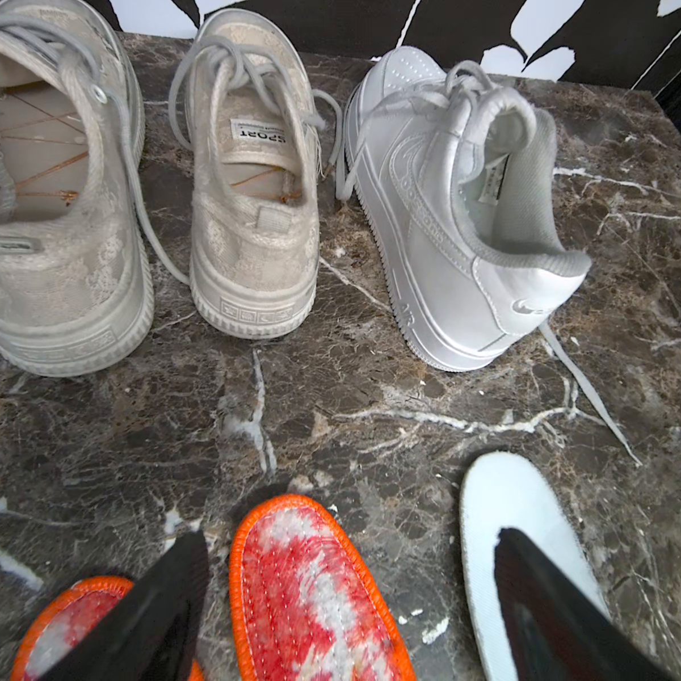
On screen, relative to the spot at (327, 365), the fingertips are lower.
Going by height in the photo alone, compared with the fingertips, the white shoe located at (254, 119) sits higher.
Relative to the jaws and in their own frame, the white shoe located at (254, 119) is 59 millimeters to the left, 90 millimeters up and 220 millimeters forward.
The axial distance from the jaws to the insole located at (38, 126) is 214 millimeters.
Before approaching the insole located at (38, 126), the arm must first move 198 millimeters to the left and 87 millimeters up.
